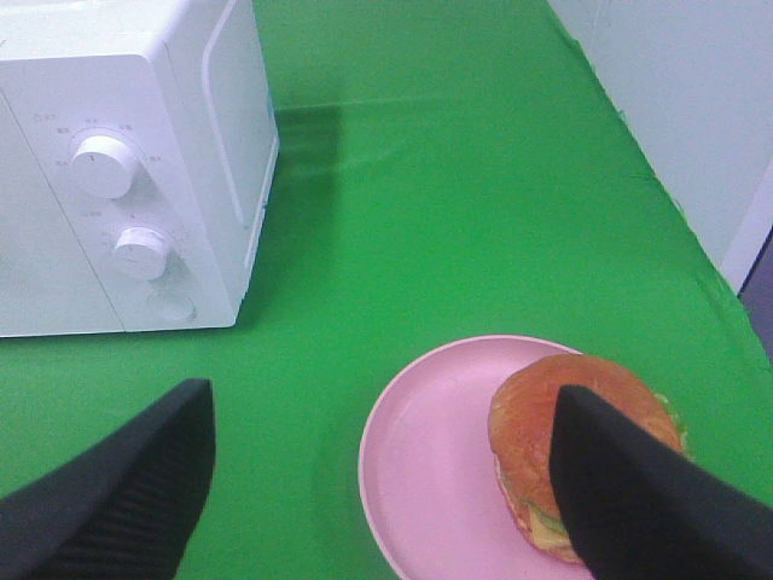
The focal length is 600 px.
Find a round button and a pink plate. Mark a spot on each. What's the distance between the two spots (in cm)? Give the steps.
Round button: pixel (103, 166), depth ≈ 37.4 cm
Pink plate: pixel (436, 510), depth ≈ 38.9 cm
Difference in the image plane ≈ 30.0 cm
Depth difference = 38.9 − 37.4 = 1.5 cm
Straight-line distance = √(difference in the image plane² + depth difference²) = √(30.0² + 1.5²) = 30.0 cm
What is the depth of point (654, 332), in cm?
48.9
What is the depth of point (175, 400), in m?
0.102
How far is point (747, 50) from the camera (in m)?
0.483
